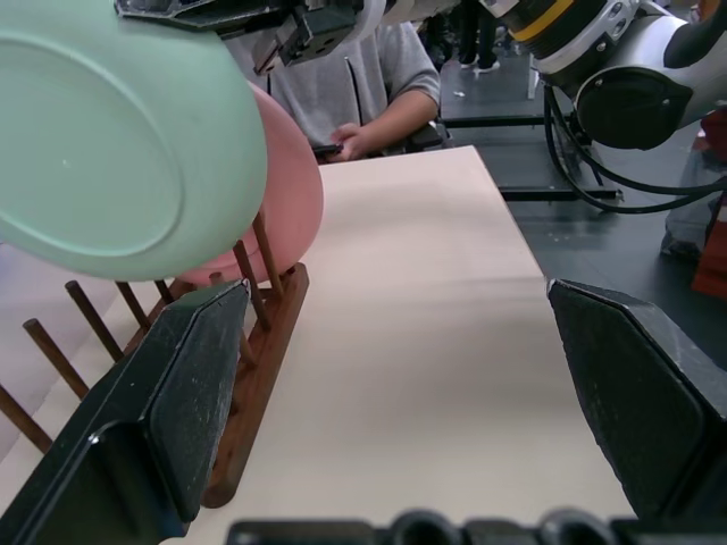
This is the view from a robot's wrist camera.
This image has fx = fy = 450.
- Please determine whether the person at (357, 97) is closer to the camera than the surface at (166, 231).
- no
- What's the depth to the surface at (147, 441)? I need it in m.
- Somewhere near 0.059 meters.
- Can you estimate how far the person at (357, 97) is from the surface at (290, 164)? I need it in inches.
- It's about 28.5 inches.
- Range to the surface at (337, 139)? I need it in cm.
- Somewhere near 95.7 centimeters.
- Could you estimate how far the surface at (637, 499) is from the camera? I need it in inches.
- About 2.8 inches.
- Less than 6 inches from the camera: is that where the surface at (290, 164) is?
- no
